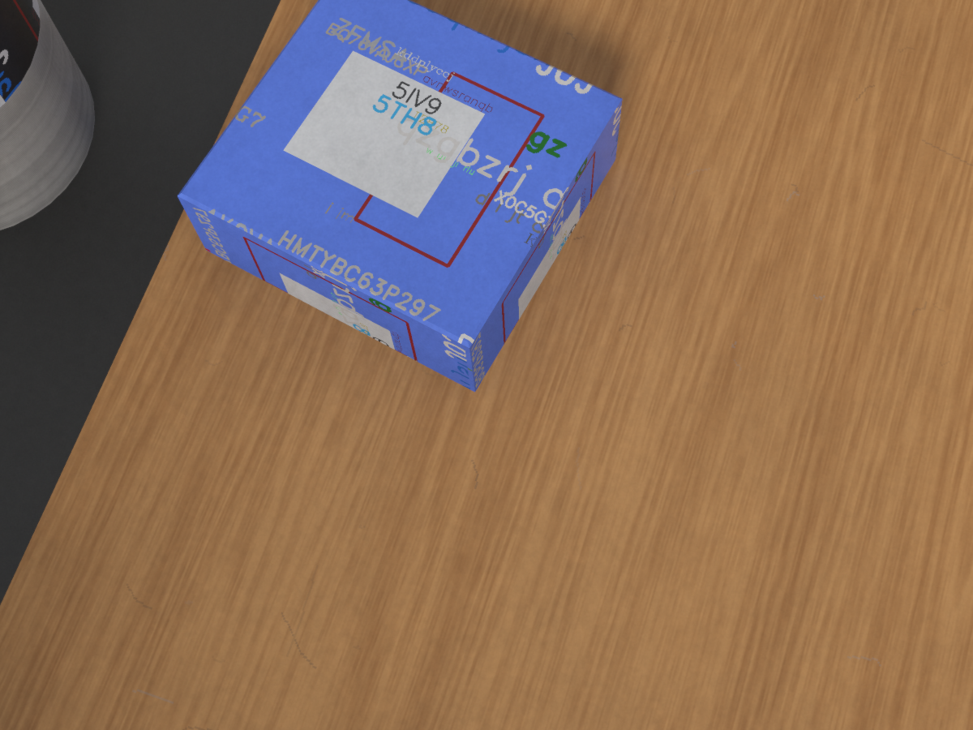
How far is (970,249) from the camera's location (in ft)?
1.029

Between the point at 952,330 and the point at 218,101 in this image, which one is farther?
the point at 218,101

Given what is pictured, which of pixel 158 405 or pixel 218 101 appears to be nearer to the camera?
pixel 158 405

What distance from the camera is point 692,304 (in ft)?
1.020

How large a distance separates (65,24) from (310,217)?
108 millimetres

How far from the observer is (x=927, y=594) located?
0.936 ft

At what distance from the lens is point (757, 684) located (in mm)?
280

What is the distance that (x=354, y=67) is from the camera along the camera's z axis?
0.303m

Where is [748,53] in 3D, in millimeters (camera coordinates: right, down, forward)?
(66, -78, 335)

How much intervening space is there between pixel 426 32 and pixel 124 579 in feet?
0.463

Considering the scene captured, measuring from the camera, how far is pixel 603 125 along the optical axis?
29.6 centimetres

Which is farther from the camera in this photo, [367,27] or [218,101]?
[218,101]

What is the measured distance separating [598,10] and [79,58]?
5.30 inches

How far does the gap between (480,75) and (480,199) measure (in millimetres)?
31

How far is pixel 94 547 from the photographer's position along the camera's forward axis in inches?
11.63

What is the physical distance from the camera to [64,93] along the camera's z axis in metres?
0.314

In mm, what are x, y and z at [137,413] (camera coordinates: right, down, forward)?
(-81, 11, 306)
